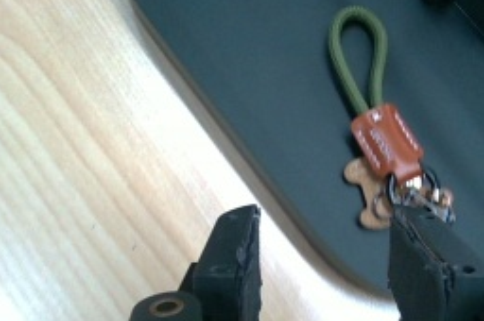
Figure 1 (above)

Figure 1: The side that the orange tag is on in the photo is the right.
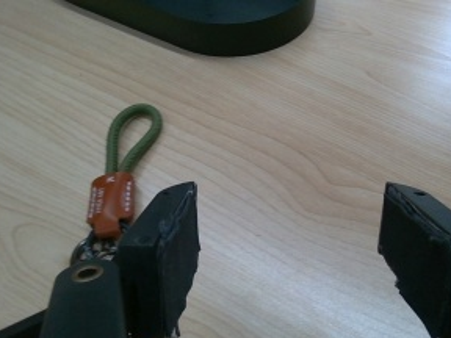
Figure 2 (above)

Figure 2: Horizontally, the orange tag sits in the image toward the left.
